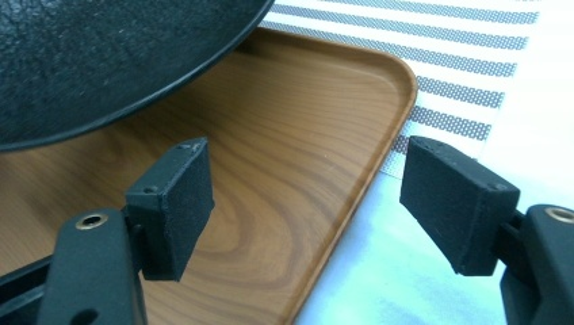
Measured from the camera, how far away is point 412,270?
0.131 metres

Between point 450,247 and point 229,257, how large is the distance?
10.9 cm

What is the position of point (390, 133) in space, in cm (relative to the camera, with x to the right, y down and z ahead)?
(5.8, -1.6, 16.4)

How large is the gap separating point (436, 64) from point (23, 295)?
0.213 meters

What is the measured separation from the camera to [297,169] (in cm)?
17.0

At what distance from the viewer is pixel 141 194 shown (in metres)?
0.070

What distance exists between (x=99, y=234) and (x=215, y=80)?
18.5 centimetres

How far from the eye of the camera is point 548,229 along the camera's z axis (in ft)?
0.202

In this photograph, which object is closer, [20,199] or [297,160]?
[297,160]

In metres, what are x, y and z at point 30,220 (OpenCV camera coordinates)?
(-0.186, 0.042, 0.212)

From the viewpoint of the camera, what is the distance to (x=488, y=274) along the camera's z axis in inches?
3.10

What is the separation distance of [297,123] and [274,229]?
69 mm

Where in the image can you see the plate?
(95, 54)

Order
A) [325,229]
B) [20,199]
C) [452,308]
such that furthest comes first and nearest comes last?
[20,199] > [325,229] > [452,308]

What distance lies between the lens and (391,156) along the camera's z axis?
6.38 inches

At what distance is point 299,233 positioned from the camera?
0.497 ft

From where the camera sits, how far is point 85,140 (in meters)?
0.239

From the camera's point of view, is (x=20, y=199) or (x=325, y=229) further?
(x=20, y=199)
